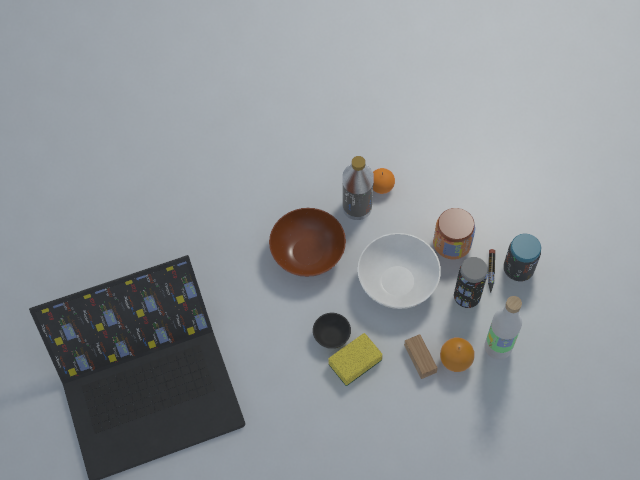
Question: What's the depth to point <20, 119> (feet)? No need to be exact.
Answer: 8 feet

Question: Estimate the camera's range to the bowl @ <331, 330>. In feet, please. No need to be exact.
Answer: 7 feet

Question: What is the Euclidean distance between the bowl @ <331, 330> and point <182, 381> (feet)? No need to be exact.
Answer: 1 foot

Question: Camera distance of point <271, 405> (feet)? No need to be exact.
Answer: 7 feet

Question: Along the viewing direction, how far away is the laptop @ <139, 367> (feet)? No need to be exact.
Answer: 7 feet

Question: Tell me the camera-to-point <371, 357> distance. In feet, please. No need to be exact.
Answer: 7 feet

